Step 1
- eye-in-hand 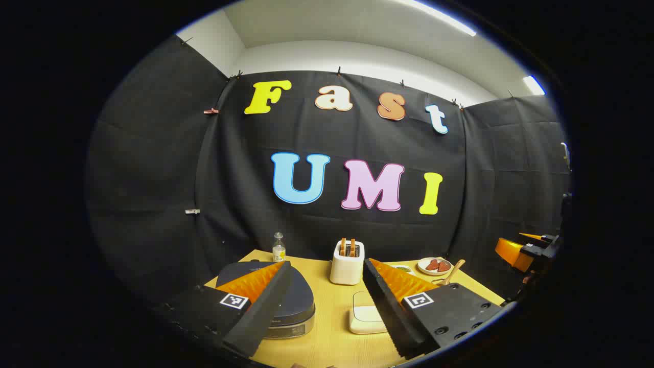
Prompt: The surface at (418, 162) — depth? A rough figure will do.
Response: 0.85 m

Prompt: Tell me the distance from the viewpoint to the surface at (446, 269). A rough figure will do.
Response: 0.53 m

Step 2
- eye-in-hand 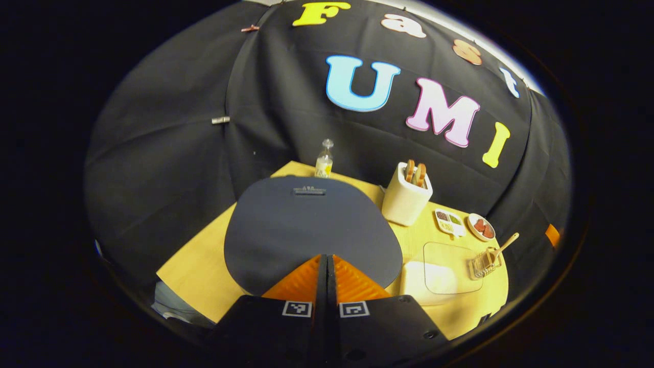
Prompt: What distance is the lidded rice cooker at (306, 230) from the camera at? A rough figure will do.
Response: 0.18 m

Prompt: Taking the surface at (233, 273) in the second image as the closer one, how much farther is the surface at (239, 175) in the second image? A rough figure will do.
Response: 0.76 m

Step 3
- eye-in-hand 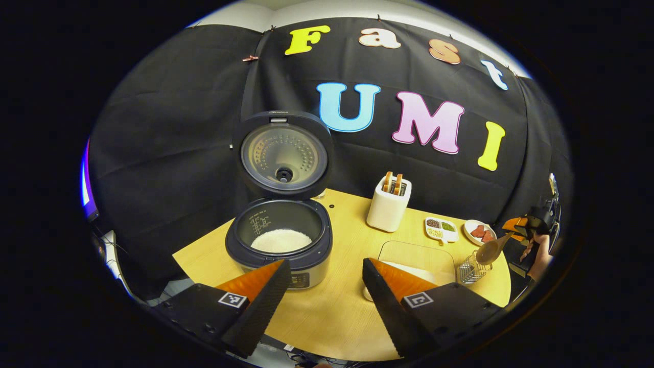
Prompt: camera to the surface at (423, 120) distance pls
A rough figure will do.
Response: 0.61 m

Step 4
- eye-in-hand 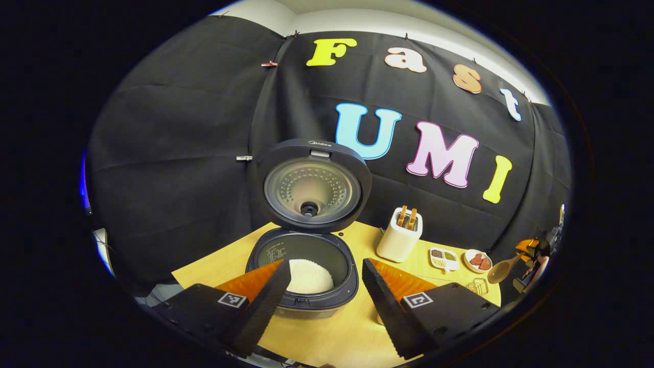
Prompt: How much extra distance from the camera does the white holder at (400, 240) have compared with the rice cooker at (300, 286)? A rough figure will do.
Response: 0.17 m

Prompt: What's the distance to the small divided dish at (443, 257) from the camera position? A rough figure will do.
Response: 0.51 m

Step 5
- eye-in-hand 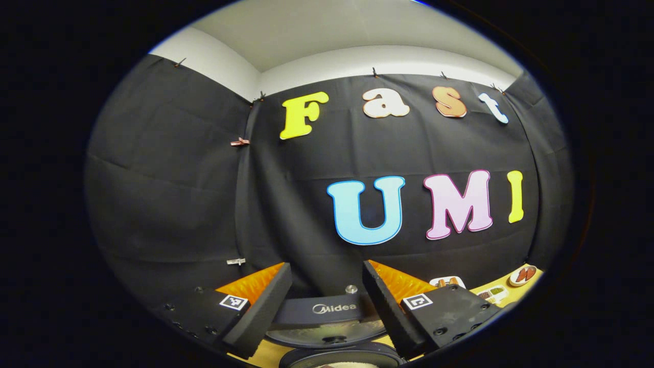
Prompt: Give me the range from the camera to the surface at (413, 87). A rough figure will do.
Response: 0.64 m

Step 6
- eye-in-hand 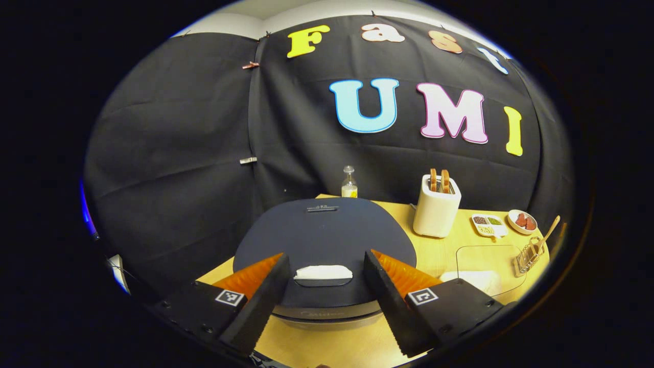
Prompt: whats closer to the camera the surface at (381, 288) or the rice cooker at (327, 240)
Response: the surface at (381, 288)

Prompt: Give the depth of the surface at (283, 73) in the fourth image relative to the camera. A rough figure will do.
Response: 0.80 m

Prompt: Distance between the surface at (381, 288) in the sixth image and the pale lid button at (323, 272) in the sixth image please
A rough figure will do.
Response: 0.06 m

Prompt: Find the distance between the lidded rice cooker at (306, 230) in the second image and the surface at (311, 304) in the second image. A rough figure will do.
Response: 0.12 m

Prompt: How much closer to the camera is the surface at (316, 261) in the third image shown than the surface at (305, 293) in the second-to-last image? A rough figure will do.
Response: 0.38 m

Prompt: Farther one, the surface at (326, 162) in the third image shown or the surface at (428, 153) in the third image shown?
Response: the surface at (428, 153) in the third image shown

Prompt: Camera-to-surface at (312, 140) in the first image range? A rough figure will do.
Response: 0.90 m

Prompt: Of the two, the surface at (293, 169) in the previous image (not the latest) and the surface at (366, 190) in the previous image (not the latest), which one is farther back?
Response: the surface at (293, 169) in the previous image (not the latest)

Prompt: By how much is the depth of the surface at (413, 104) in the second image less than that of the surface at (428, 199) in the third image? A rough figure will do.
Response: 0.18 m

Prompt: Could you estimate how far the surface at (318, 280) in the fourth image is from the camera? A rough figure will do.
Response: 0.35 m

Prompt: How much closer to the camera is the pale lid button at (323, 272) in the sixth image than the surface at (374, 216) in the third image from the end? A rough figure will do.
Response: 0.70 m

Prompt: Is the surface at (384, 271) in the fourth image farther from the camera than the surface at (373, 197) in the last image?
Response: no

